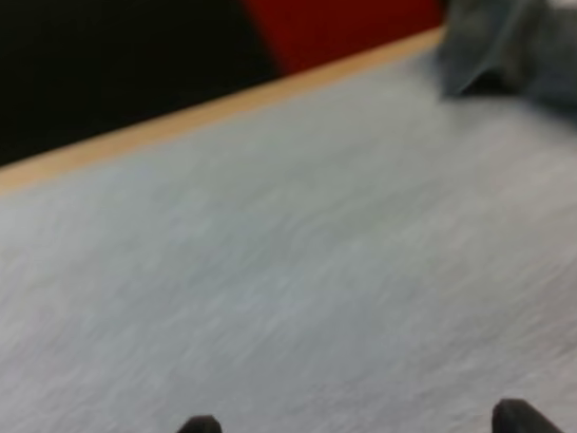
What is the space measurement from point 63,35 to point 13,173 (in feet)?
0.83

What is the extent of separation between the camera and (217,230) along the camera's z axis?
1.873 ft

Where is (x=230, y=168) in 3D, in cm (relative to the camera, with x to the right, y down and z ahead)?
(-5.7, -4.7, 64.0)

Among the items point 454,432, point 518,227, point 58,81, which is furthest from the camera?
point 58,81

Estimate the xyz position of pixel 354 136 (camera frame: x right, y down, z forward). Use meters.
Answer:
(0.068, -0.081, 0.657)

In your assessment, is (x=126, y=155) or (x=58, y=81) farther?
(x=58, y=81)

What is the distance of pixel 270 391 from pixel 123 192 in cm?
27.7

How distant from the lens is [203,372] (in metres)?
0.46

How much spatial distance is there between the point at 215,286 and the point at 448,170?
24.5 cm

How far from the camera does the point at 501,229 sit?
0.53 meters

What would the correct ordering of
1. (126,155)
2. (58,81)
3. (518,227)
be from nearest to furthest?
1. (518,227)
2. (126,155)
3. (58,81)

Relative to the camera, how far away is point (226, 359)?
0.47 m

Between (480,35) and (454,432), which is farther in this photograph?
(480,35)

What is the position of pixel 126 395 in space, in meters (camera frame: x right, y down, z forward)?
(-0.113, 0.125, 0.453)

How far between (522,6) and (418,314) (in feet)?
1.18

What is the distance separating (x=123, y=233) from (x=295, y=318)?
0.623 ft

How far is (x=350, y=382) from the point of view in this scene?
436mm

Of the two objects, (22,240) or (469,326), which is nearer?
(469,326)

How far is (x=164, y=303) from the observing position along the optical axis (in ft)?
1.68

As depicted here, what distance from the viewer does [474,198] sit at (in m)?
0.57

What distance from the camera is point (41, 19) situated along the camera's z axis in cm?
82.4

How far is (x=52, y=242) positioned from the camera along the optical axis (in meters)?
0.58

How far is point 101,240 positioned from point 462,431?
34.7 centimetres
